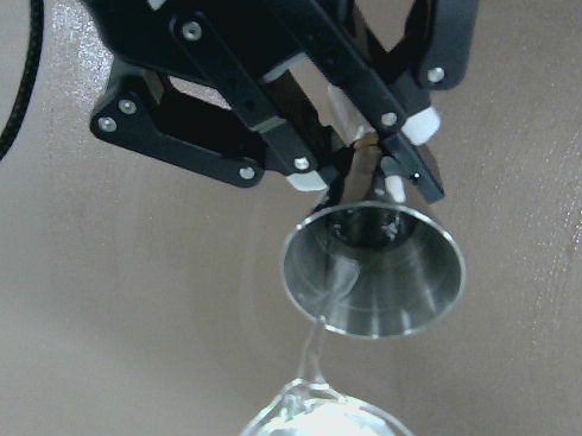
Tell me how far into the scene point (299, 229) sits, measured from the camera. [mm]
The camera is 141 mm from point (299, 229).
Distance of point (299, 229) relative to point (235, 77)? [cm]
Somewhere around 4.7 cm.
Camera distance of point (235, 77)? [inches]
The camera is 6.0 in from point (235, 77).
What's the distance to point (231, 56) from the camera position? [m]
It's about 0.147 m away.
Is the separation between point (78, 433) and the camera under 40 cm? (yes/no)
no
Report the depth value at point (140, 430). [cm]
It's roughly 53.3 cm from the lens.
